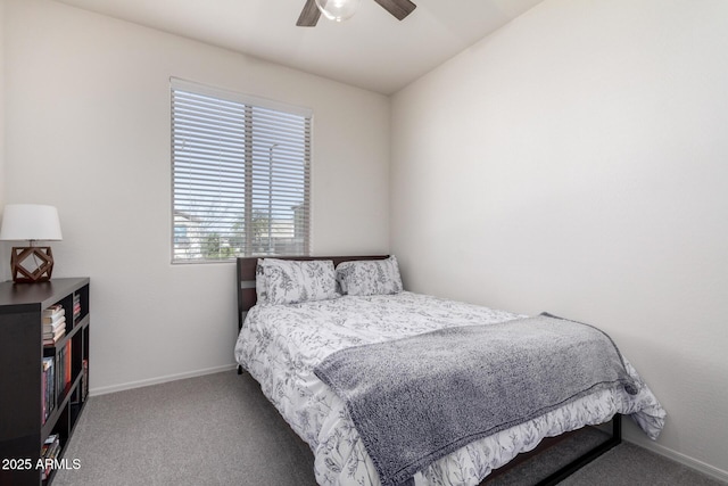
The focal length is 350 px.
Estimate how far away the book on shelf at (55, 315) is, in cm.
170.3
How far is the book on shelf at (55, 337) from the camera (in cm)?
169.1
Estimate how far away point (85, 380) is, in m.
2.404
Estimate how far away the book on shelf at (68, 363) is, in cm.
202.0
